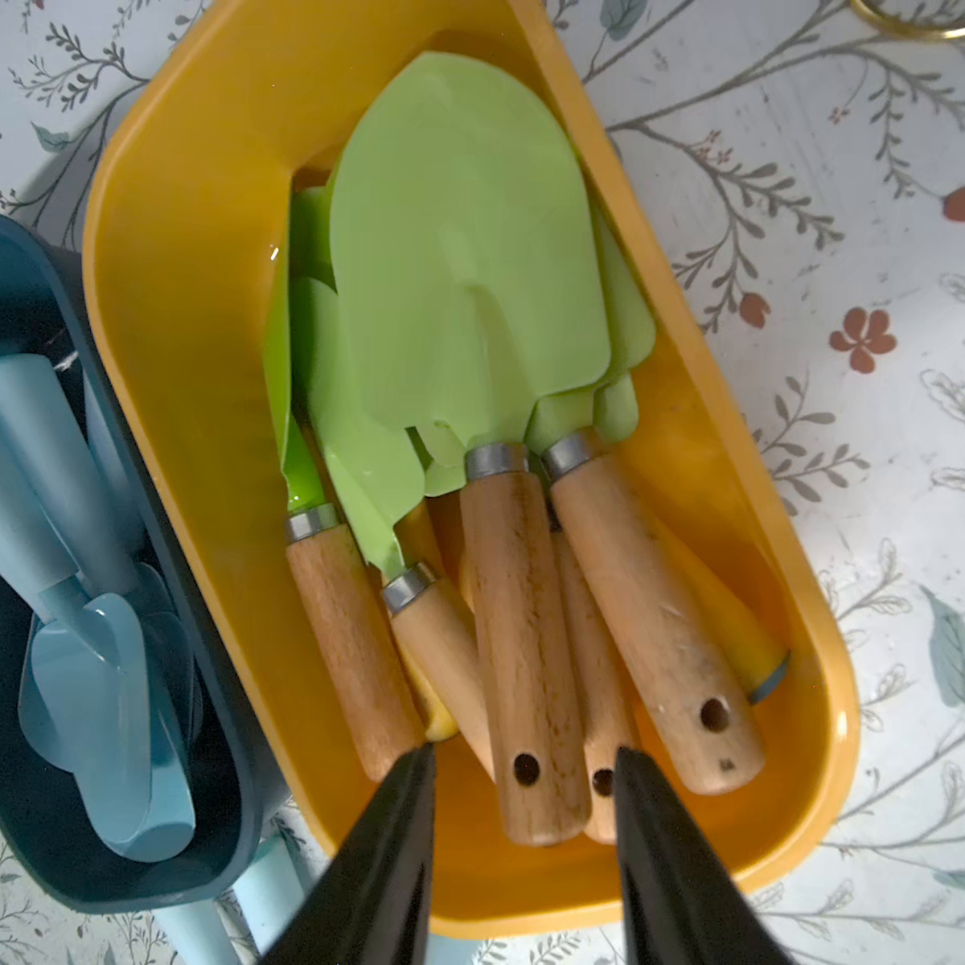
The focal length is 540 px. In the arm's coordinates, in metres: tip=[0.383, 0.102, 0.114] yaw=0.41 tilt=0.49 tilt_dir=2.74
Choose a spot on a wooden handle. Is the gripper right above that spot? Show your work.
Wooden handle: at (523, 645)
Where the gripper would land: (591, 673)
Error right in the image ≈ -0.013 m
Error up in the image ≈ 0.009 m
Image right, in the arm's axes = (cos(yaw), sin(yaw)) = (cos(0.41), sin(0.41)) = (0.917, 0.399)
Image up, in the arm's axes = (-sin(yaw), cos(yaw)) = (-0.399, 0.917)
Move = error right × image right + error up × image up = -0.013 × (0.917, 0.399) + 0.009 × (-0.399, 0.917) = (-0.016, 0.003) m
Target = tip + move = (0.383, 0.102) + (-0.016, 0.003) = (0.367, 0.105) m
Length of the move = √((-0.016)² + 0.003²) = 0.016 m
Lined up (within 0.02 m)? 0.016 < 0.02, so yes
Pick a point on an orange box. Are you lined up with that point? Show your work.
Orange box: at (250, 108)
Where the gripper would land: (591, 673)
Error right in the image ≈ -0.114 m
Error up in the image ≈ 0.147 m
Image right, in the arm's axes = (cos(yaw), sin(yaw)) = (cos(0.41), sin(0.41)) = (0.917, 0.399)
Image up, in the arm's axes = (-sin(yaw), cos(yaw)) = (-0.399, 0.917)
Move = error right × image right + error up × image up = -0.114 × (0.917, 0.399) + 0.147 × (-0.399, 0.917) = (-0.163, 0.089) m
Target = tip + move = (0.383, 0.102) + (-0.163, 0.089) = (0.220, 0.191) m
Length of the move = √((-0.163)² + 0.089²) = 0.186 m
Lined up (within 0.02 m)? 0.186 ≥ 0.02, so no
